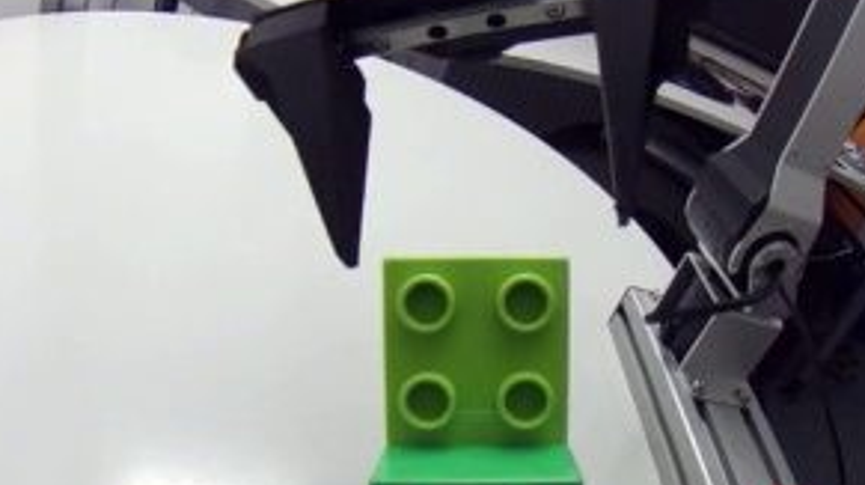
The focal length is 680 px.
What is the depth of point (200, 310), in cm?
38.8
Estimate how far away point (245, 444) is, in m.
0.328
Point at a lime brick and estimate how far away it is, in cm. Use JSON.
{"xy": [474, 307], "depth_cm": 10.9}
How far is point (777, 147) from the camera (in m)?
0.373
